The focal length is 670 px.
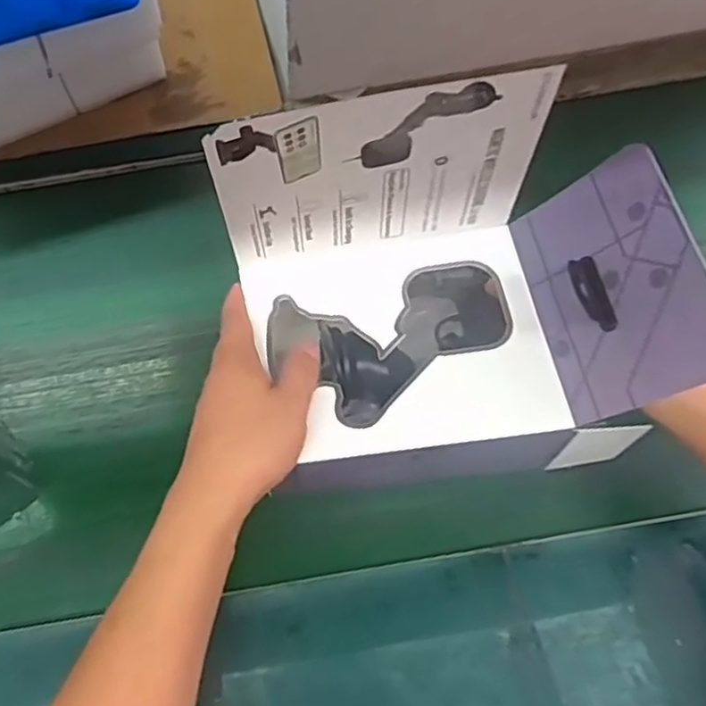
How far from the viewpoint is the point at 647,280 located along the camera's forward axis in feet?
1.385

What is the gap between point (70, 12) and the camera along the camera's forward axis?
0.495 m

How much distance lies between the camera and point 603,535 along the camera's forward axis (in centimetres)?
50.6

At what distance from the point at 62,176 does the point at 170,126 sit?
121 millimetres

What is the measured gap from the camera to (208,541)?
364mm

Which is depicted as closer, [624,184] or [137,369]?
[624,184]

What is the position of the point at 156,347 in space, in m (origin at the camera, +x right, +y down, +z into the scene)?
(-0.169, -0.005, 0.548)

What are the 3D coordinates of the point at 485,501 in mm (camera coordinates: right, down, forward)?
(90, 105, 515)

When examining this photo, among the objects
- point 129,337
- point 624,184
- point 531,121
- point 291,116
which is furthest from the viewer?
point 129,337

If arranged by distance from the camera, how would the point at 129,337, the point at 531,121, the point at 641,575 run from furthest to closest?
the point at 129,337 → the point at 641,575 → the point at 531,121

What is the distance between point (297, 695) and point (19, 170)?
532 millimetres

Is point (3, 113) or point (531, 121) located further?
point (3, 113)

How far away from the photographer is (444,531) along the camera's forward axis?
1.684 feet

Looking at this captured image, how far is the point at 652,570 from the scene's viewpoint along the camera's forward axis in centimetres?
50.2

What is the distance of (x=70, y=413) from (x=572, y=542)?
0.380 metres

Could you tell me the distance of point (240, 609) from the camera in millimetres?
453

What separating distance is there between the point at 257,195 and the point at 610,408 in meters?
0.249

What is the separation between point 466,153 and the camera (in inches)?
16.38

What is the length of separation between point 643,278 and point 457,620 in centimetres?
24.7

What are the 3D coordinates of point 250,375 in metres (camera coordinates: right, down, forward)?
(-0.067, 0.013, 0.420)

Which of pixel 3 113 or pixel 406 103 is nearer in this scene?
pixel 406 103

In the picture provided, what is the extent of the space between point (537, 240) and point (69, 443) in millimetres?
382

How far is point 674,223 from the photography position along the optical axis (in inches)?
16.13
